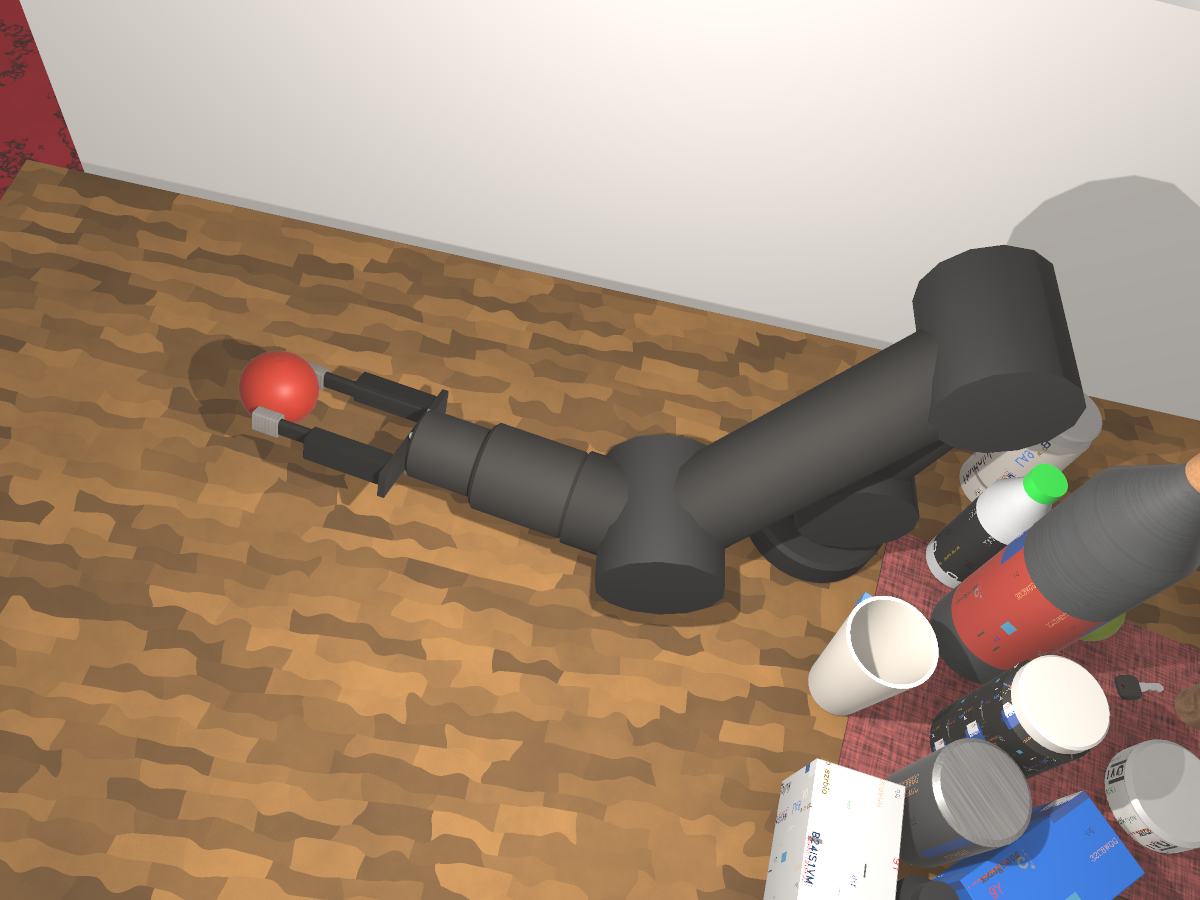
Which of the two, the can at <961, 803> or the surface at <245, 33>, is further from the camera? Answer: surface at <245, 33>
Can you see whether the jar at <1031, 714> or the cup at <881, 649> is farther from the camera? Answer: cup
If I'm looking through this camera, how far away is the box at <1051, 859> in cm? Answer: 70.1
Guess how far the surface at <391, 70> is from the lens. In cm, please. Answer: 92.6
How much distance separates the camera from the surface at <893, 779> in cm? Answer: 75.7
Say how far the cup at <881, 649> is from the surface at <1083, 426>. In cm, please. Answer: 26.1
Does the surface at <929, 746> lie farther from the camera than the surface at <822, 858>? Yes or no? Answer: yes
